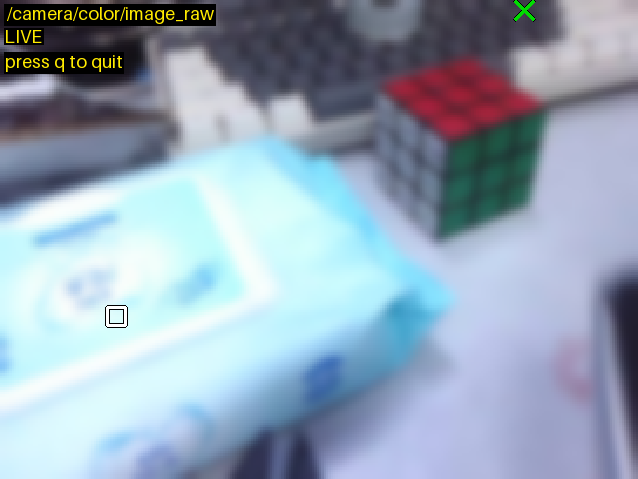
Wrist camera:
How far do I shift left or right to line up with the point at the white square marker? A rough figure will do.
left 0.06 meters
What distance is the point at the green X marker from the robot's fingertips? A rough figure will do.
about 0.37 meters
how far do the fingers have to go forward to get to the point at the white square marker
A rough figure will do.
about 0.09 meters
